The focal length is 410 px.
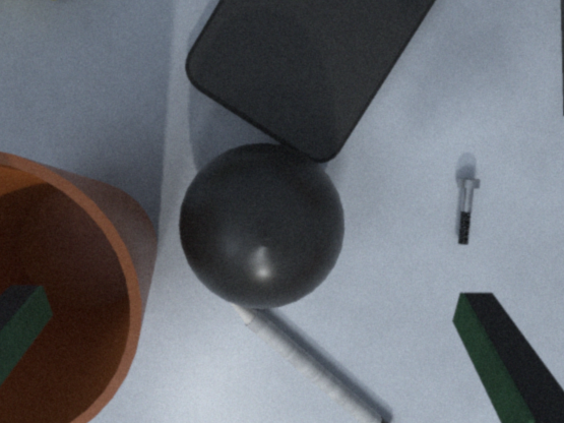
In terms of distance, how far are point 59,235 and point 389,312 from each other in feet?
0.503

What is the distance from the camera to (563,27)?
18.3 centimetres

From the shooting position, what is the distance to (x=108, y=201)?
4.82 inches

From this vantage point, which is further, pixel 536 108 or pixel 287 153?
pixel 536 108

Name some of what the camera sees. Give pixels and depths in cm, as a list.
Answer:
- pen [316, 372]: 18.8 cm
- bolt [466, 206]: 18.5 cm
- ball [261, 226]: 12.4 cm
- cup [75, 282]: 17.9 cm

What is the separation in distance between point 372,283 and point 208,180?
0.100 m

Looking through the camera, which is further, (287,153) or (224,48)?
(224,48)

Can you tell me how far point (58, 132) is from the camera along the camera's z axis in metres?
0.174

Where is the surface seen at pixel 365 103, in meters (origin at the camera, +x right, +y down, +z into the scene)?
(0.036, -0.046, 0.174)

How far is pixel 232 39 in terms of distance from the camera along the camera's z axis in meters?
0.167

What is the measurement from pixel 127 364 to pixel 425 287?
13.9 centimetres

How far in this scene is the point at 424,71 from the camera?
18.2cm

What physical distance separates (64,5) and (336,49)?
11.2 cm

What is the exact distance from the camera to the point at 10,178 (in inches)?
5.36

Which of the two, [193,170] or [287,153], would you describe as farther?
[193,170]

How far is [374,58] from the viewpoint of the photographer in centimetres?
17.2

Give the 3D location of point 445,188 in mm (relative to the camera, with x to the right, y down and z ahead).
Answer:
(77, -11, 190)

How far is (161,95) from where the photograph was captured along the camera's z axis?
17.5cm
